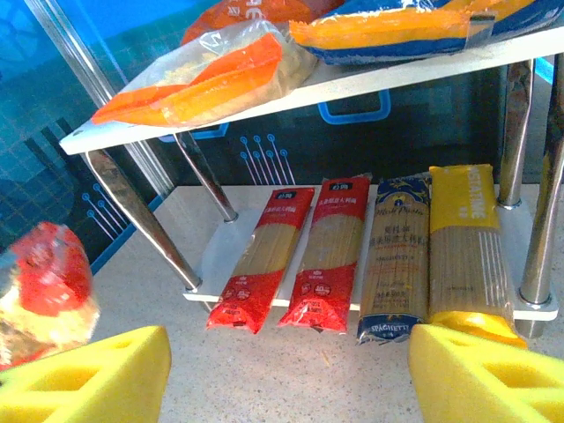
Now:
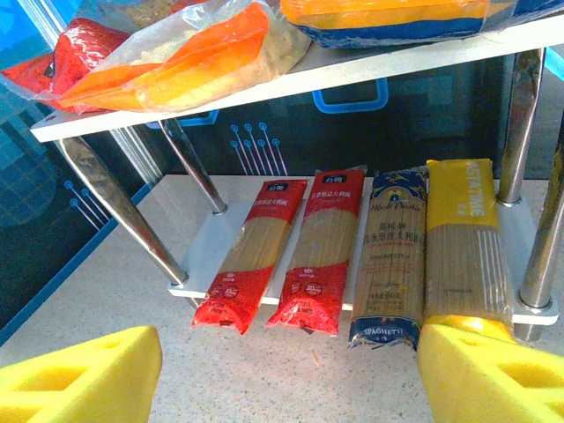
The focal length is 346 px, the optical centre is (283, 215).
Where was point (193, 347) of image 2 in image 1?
[207, 349]
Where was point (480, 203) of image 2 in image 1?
[481, 206]
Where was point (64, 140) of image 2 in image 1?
[90, 152]
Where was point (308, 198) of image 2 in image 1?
[316, 205]
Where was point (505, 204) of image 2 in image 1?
[505, 206]
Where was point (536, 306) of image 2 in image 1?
[536, 302]
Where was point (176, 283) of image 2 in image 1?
[190, 287]
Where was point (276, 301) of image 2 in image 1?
[287, 303]
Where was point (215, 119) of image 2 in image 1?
[225, 131]
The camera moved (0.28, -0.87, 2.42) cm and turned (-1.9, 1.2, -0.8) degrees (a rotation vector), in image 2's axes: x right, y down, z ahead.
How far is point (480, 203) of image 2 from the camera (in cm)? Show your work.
Match in image 1: (481, 206)
Lens distortion: small
Corrected for the turn = (481, 206) rotated by (1.9, -1.2, 0.8) degrees = (472, 197)
Disparity in x = 472 - 480 = -8 px, too small to triangulate
Depth by eye ≈ 43.4 cm
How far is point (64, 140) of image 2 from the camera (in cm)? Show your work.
Match in image 1: (90, 152)
Lens distortion: small
Corrected for the turn = (90, 152) rotated by (1.9, -1.2, 0.8) degrees = (80, 136)
Disparity in x = 80 - 64 = 16 px
Pixels from centre = 80 - 283 = -203 px
Depth = (focal length * move right - pixels from centre * move ahead) / disparity = (346 * 0.28 - (-203) * 2.42) / 16 = (96.88 - (-491.26)) / 16 = 588.14 / 16 = 36.8 cm
